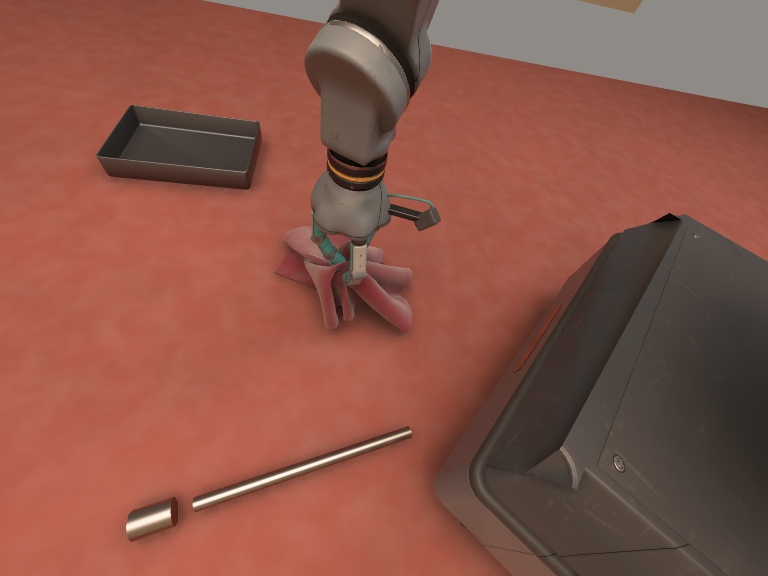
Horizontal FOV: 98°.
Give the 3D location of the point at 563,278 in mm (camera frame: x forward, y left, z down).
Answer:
(702, -381, -20)

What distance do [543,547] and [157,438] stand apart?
0.438 meters

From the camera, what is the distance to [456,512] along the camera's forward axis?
0.361m

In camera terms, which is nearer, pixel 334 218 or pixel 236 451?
pixel 334 218

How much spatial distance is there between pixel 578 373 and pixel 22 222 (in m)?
0.838

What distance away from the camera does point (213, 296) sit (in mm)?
535

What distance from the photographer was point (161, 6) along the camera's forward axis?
1063 millimetres

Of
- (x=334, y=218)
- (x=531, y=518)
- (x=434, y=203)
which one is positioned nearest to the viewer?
(x=531, y=518)

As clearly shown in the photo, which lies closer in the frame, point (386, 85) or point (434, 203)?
point (386, 85)

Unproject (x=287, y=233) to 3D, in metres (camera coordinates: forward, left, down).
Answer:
(0.610, 0.178, -0.100)

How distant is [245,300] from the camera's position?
541mm

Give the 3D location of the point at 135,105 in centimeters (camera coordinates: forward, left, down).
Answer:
(69.6, 52.3, -38.4)

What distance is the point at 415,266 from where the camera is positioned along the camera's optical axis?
646mm

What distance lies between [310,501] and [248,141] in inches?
28.80

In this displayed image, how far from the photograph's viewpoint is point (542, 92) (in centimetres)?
122.6

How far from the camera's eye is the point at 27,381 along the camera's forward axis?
16.66 inches

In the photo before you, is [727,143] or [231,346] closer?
[231,346]

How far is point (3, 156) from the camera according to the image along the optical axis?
2.020 feet

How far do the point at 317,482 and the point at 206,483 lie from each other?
0.131 m

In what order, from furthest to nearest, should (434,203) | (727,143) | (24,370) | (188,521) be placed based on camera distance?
(727,143)
(434,203)
(24,370)
(188,521)

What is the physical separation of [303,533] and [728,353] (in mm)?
488

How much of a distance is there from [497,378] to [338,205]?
38.9 centimetres

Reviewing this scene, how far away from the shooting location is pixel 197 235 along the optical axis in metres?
0.595
